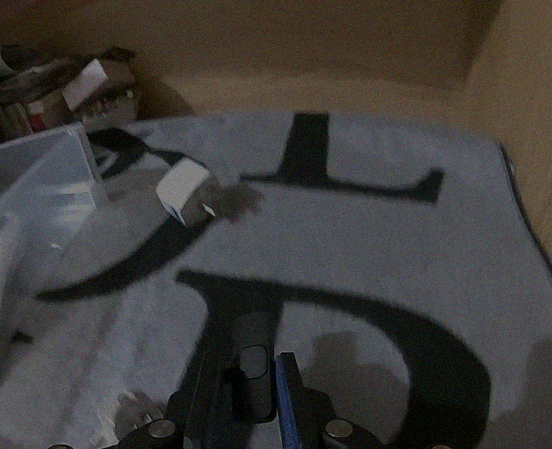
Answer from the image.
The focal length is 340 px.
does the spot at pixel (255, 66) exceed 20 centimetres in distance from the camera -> Yes
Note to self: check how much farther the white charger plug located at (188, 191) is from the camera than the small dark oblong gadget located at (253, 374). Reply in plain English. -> The difference in camera distance, the white charger plug located at (188, 191) minus the small dark oblong gadget located at (253, 374), is 11.5 centimetres.
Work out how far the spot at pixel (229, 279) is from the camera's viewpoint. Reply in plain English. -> From where the picture was taken, the spot at pixel (229, 279) is about 20.1 centimetres away.
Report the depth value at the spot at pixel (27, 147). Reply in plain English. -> From the lens, the spot at pixel (27, 147) is about 24.6 centimetres away.
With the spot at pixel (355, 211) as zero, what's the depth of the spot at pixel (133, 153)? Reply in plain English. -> The extra depth of the spot at pixel (133, 153) over the spot at pixel (355, 211) is 9.9 centimetres.
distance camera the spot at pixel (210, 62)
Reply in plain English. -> From the lens, the spot at pixel (210, 62) is about 40.5 centimetres away.
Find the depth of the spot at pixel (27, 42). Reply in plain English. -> From the lens, the spot at pixel (27, 42) is about 38.0 centimetres away.
